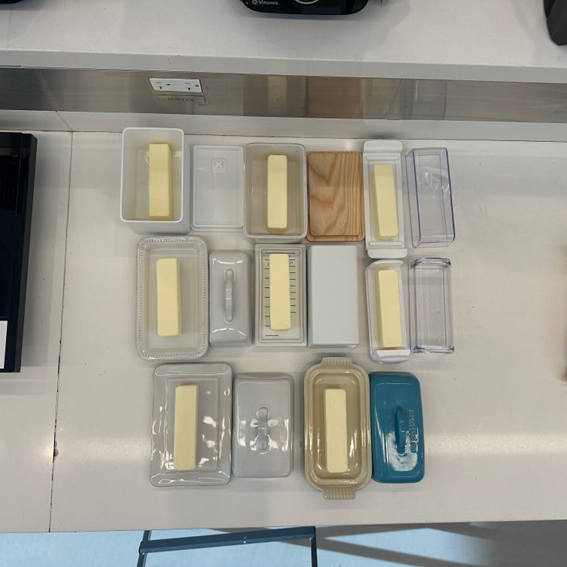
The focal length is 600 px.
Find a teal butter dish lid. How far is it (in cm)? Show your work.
Position in the image: (396, 427)
Edges: (393, 372), (399, 481)
Apparent span = √((399 − 393)² + (481 − 372)²) = 109 px
Actual span ≈ 15.6 cm
Distance = focal length × actual span / apparent span = 600 × 15.6 / 109 = 85.9 cm
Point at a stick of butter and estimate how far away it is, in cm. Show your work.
Position in the image: (185, 427)
Edges: (183, 470), (187, 384)
Apparent span = √((187 − 183)² + (470 − 384)²) = 86 px
Actual span ≈ 11.8 cm
Distance = focal length × actual span / apparent span = 600 × 11.8 / 86 = 82.3 cm
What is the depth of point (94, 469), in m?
0.837
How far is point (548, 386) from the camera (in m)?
0.885
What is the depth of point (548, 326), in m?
0.898
